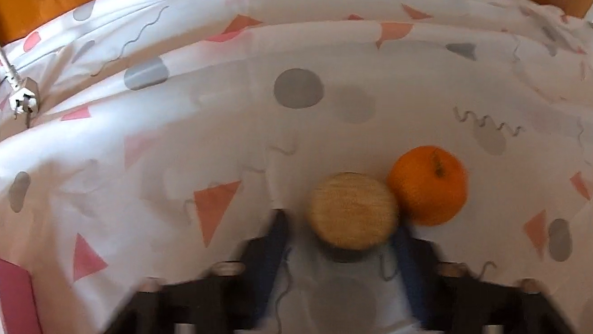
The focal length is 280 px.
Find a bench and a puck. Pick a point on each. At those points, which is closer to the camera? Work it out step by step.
Bench: pixel (160, 145), depth ~ 13.1 cm
Puck: pixel (353, 212), depth ~ 10.8 cm
Compare the depths: 10.8 < 13.1
Answer: puck
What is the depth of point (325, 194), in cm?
11.2
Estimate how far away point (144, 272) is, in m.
0.096
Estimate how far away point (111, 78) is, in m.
0.125
